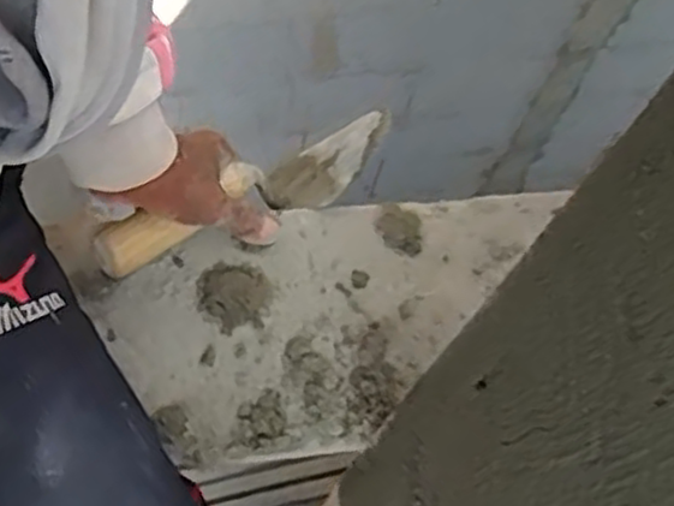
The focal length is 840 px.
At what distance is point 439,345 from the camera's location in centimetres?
62.3

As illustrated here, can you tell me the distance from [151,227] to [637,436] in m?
0.38

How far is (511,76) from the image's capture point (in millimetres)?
2051

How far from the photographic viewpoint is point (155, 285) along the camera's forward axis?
58.4 centimetres

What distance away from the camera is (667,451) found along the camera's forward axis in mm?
249

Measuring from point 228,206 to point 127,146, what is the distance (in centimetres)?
8.7

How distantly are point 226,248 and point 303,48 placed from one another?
49.85 inches

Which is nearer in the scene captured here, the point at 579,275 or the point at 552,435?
the point at 579,275

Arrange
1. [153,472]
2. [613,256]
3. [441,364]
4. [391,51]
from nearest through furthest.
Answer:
[613,256]
[441,364]
[153,472]
[391,51]

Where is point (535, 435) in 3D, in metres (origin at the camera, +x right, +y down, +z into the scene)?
(0.073, 0.068, 0.328)

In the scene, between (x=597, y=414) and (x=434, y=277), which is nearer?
(x=597, y=414)

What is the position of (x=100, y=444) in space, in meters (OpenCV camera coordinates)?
(-0.125, 0.101, 0.443)

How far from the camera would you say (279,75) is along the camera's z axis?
183.2 cm

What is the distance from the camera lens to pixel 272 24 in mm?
1683

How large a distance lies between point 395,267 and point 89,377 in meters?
0.26

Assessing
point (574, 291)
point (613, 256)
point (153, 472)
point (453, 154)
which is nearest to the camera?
point (613, 256)

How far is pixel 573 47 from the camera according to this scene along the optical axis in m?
2.03

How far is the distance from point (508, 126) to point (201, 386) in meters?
1.83

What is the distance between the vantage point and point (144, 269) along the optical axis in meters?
0.59

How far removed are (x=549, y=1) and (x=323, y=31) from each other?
0.48 meters

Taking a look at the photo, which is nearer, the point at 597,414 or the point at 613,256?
the point at 613,256

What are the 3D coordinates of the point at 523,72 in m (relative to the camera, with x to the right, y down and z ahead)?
(0.441, -0.431, 2.052)

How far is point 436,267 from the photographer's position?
644mm
